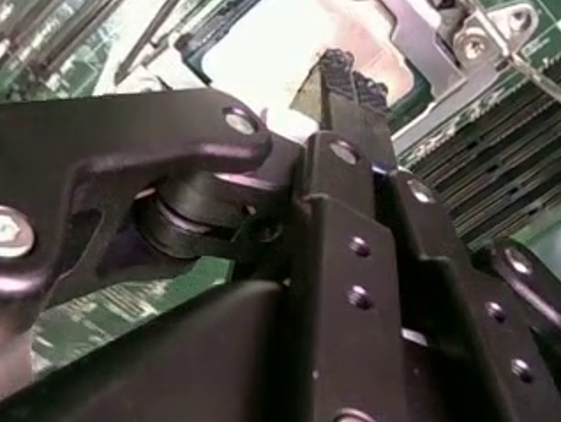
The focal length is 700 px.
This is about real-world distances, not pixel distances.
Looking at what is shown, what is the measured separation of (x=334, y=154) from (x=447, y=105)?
3.14 inches

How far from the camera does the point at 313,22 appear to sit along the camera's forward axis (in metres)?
0.166

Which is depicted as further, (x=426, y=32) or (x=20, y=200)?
(x=426, y=32)

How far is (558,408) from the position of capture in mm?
82

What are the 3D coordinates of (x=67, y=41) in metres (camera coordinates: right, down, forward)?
(-0.054, -0.043, 0.176)

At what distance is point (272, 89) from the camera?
17.7 cm

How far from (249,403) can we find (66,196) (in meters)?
0.031

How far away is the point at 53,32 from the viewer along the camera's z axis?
174mm

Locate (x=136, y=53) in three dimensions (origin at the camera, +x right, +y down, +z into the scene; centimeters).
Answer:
(-3.7, -4.0, 17.7)

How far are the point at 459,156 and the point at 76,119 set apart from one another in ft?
0.420

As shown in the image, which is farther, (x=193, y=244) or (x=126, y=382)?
(x=193, y=244)

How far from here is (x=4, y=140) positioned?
82mm

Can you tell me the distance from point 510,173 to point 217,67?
0.289ft

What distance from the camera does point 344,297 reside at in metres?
0.082

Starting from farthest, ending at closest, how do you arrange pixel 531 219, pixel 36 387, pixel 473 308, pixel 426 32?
pixel 531 219, pixel 426 32, pixel 473 308, pixel 36 387

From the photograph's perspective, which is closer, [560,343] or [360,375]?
[360,375]

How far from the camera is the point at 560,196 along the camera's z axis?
20.3cm

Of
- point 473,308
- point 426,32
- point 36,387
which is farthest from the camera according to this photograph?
point 426,32

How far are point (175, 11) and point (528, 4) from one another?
0.087 m

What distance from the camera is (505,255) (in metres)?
0.119

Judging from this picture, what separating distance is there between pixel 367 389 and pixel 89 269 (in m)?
0.046

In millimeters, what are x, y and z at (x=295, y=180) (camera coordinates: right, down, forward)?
(2, -5, 114)

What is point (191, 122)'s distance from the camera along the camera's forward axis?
0.344ft
